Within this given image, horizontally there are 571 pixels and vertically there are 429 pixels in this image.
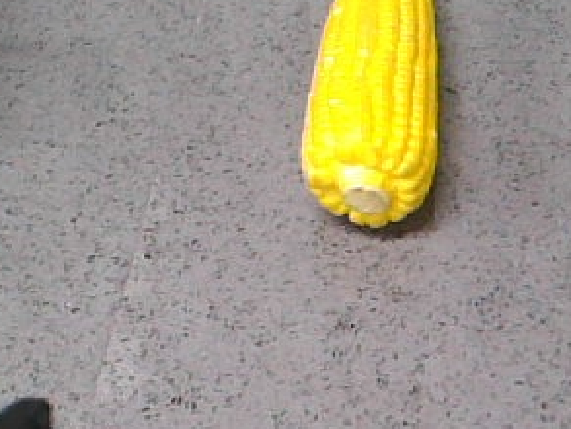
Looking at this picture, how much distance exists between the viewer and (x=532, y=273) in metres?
0.35

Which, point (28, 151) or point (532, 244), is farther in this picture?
point (28, 151)

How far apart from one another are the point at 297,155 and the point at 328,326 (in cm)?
9.0

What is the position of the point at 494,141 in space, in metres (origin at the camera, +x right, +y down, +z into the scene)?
(0.088, -0.031, 0.401)

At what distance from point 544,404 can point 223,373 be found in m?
0.11

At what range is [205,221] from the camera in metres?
0.38

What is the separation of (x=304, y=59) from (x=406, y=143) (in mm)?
117

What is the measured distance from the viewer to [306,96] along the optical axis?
1.409ft

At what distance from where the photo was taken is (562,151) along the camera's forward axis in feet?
1.29

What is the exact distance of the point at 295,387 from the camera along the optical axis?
1.070 feet

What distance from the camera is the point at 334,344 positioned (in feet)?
1.11

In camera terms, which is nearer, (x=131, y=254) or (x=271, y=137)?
(x=131, y=254)

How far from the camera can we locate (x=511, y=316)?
33.9 cm

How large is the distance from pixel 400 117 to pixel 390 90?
1.5 cm

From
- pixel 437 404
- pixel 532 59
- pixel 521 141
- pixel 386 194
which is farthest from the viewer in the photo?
pixel 532 59

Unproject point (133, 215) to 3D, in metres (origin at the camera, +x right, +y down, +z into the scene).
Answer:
(-0.061, 0.000, 0.388)

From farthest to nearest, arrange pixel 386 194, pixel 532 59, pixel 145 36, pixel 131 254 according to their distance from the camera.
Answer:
pixel 145 36 → pixel 532 59 → pixel 131 254 → pixel 386 194

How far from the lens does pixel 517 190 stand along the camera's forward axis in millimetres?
380

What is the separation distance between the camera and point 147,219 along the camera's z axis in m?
0.39

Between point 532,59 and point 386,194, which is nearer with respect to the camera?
point 386,194

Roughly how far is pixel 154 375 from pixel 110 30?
0.679ft

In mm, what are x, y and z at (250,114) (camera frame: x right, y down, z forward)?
(-16, -44, 424)

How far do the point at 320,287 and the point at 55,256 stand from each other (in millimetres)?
105
